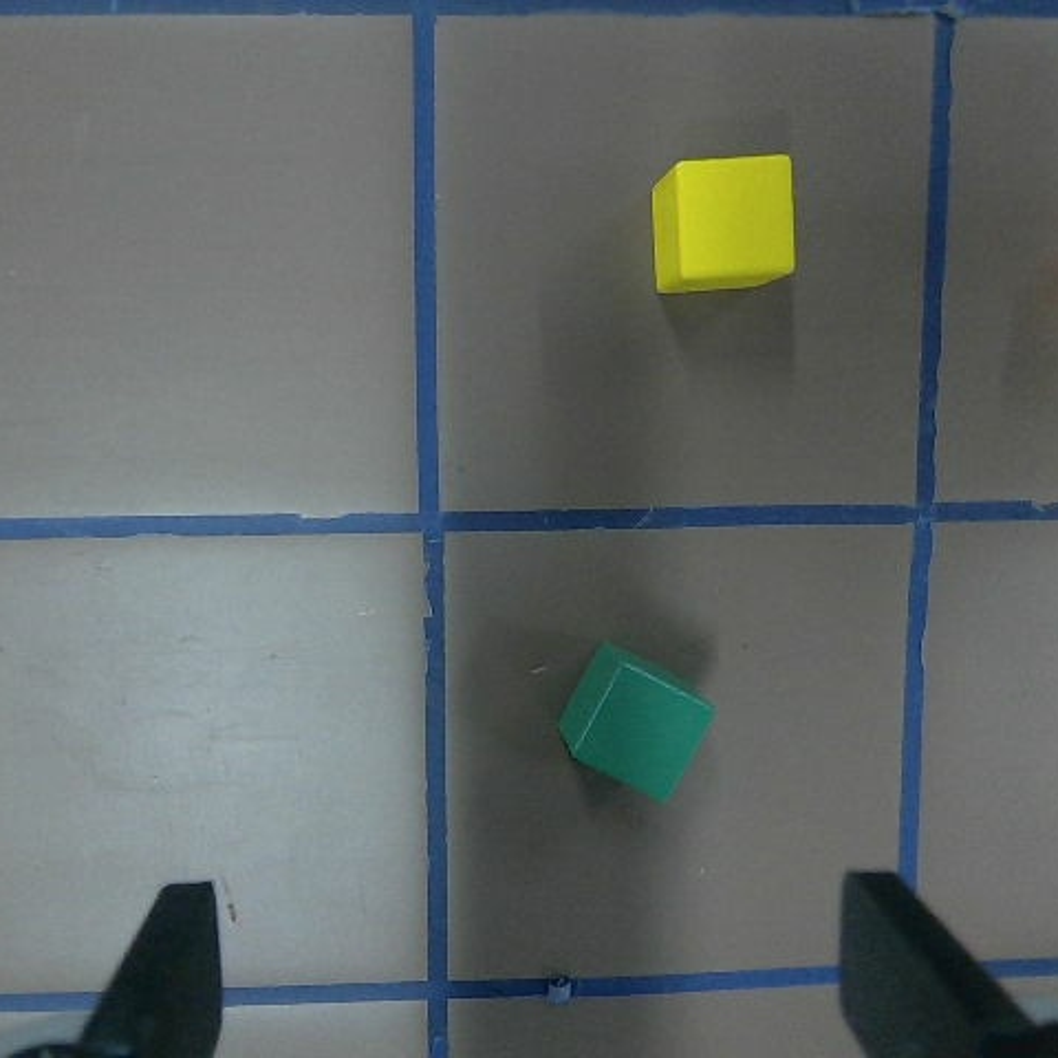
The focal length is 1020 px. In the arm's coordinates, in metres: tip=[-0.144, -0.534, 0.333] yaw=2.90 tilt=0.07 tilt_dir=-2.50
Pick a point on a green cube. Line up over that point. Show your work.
Green cube: pixel (635, 721)
Where the gripper would land: (443, 610)
Offset right in the image: about 0.083 m
Offset up in the image: about -0.045 m
Image right, in the arm's axes = (cos(yaw), sin(yaw)) = (cos(2.90), sin(2.90)) = (-0.971, 0.239)
Image up, in the arm's axes = (-sin(yaw), cos(yaw)) = (-0.239, -0.971)
Move = offset right * image right + offset up * image up = 0.083 * (-0.971, 0.239) + (-0.045) * (-0.239, -0.971) = (-0.070, 0.064) m
Goal = tip + move = (-0.144, -0.534) + (-0.070, 0.064) = (-0.214, -0.470) m
Length of the move = sqrt((-0.070)^2 + 0.064^2) = 0.095 m
Lined up before moving (within 0.02 m)? 0.095 >= 0.02, so no
